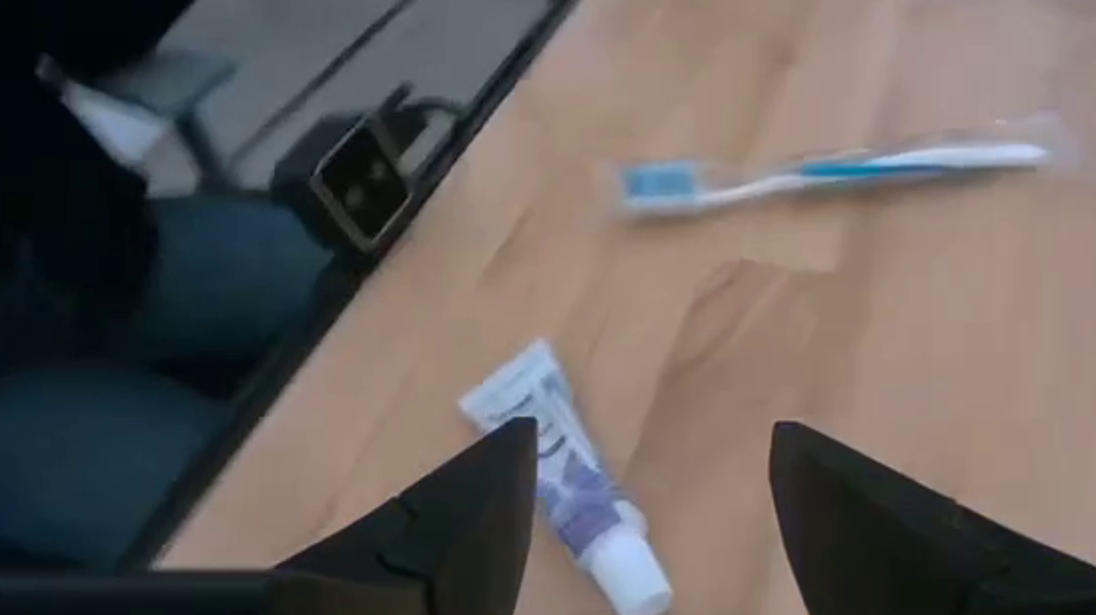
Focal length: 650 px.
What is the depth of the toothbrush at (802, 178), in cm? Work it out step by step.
Physical size ≈ 16.1 cm
Edge pixels: (624, 192), (1049, 159)
Apparent size = √((1049 - 624)² + (192 - 159)²) = 426 px
Distance from the camera = focal length · physical size / apparent size = 650 · 16.1 / 426 = 24.6 cm
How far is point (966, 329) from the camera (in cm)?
20.8
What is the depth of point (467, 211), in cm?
30.4
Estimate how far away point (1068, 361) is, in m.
0.194
